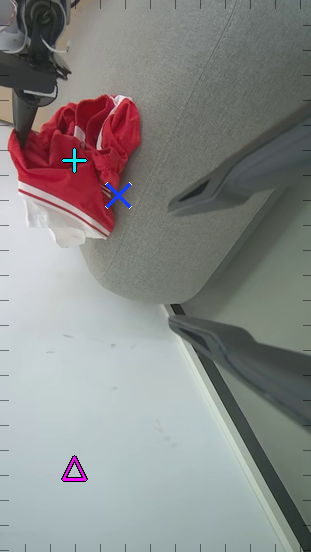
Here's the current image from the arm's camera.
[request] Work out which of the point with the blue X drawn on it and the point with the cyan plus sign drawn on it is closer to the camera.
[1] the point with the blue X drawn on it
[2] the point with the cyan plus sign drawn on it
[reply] [2]
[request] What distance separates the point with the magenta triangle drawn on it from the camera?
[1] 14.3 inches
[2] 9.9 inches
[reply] [1]
